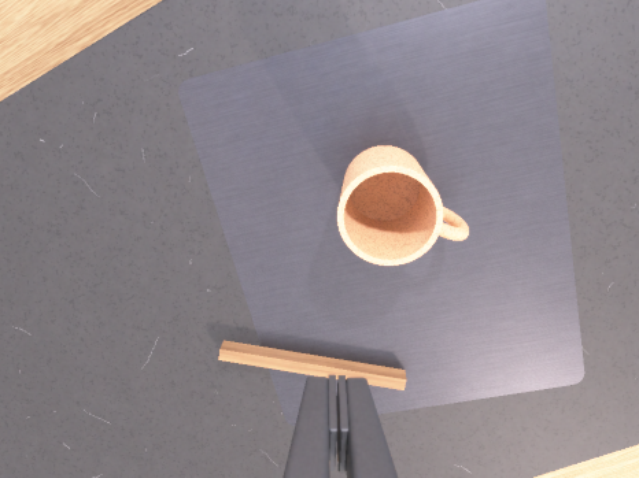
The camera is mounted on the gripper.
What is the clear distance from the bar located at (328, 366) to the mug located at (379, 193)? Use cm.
14.8

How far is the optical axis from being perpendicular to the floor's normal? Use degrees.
69

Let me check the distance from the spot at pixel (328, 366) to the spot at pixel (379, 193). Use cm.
17.8

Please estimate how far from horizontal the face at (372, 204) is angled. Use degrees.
0

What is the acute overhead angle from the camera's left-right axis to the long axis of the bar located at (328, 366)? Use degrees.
8

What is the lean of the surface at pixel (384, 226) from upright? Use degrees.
2

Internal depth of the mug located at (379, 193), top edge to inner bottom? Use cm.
8.6

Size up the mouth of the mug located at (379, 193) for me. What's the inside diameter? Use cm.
6.4

